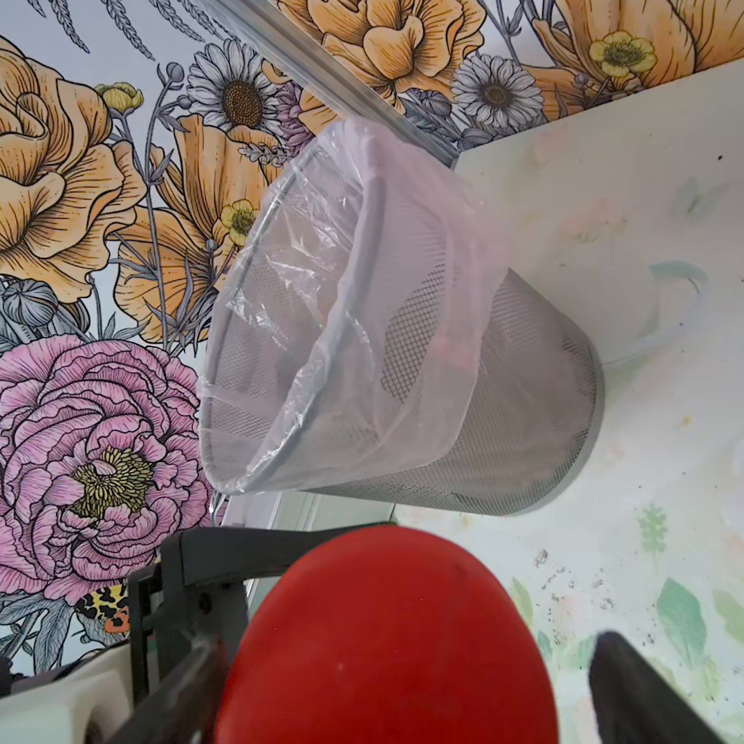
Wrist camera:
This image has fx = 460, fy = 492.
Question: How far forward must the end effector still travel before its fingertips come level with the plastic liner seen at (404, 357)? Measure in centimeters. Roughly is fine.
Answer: 18 centimeters

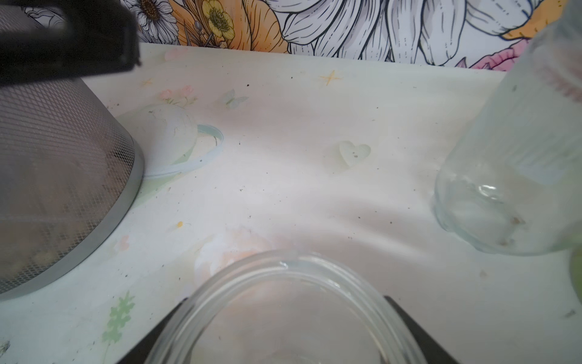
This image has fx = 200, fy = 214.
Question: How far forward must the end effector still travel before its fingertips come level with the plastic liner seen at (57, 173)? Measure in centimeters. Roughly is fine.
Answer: 9 centimeters

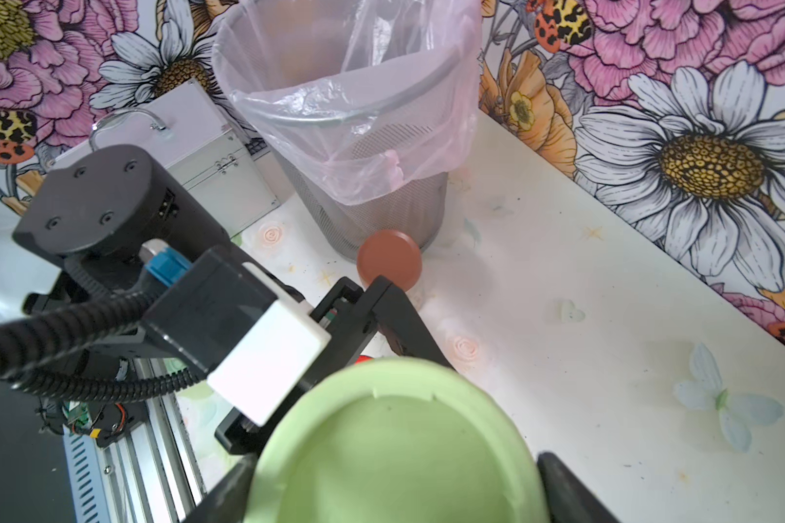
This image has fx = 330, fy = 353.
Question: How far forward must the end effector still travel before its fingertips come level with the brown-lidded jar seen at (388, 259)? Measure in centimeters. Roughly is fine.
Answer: 31 centimeters

